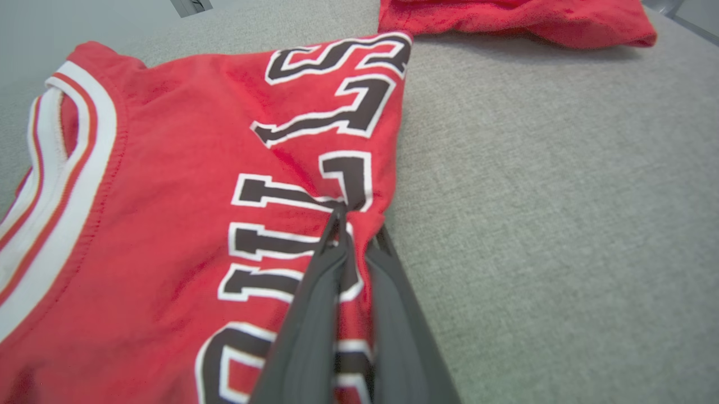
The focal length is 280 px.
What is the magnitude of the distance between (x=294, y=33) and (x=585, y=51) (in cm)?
19.3

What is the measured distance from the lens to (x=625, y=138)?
0.12 metres

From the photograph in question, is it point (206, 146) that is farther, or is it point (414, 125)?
point (414, 125)

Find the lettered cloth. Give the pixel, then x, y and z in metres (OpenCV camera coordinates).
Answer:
(168, 168), at (-0.082, -0.013, 0.120)

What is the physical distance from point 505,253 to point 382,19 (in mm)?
168

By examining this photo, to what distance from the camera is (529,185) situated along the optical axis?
0.12 m

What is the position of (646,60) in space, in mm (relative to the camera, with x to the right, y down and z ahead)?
(172, -82, 154)

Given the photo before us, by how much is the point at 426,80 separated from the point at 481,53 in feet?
0.14

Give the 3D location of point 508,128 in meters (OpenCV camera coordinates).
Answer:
(0.075, -0.035, 0.136)

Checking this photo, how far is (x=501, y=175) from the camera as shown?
4.83 inches

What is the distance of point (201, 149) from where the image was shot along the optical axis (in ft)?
0.40

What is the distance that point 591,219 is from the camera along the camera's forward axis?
108mm

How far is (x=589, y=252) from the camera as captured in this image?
0.10 metres

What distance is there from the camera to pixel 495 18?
155 mm

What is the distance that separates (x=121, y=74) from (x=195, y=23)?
0.14 m

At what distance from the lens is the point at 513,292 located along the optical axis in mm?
99

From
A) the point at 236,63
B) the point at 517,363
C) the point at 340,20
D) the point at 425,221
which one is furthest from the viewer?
the point at 340,20

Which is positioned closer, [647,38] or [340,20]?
[647,38]
